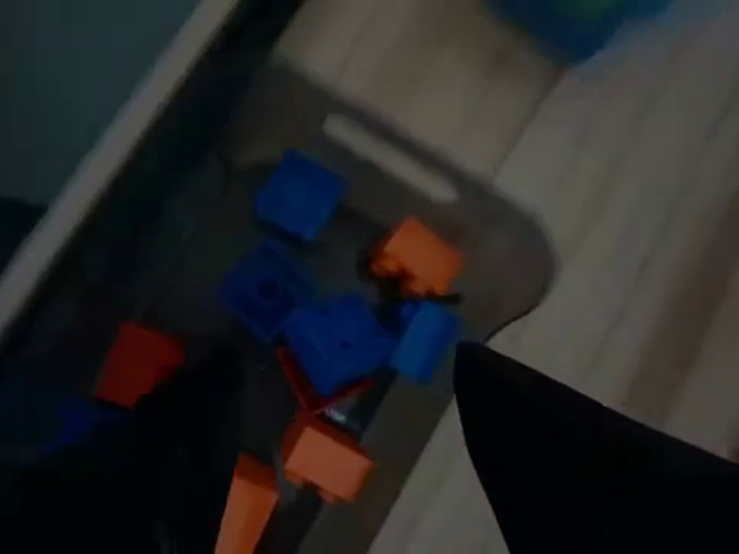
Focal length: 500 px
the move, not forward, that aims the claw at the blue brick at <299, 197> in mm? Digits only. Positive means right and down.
(-16, -15)
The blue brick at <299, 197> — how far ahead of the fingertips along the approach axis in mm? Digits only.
119
